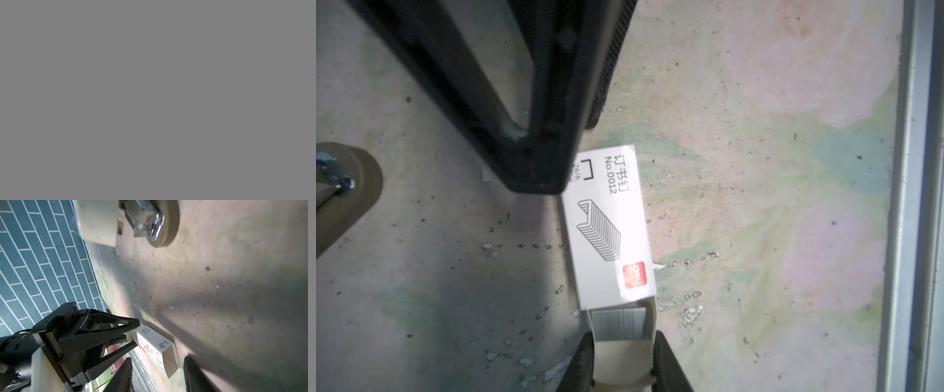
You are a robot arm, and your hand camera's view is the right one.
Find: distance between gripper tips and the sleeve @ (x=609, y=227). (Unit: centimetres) 4.7 cm
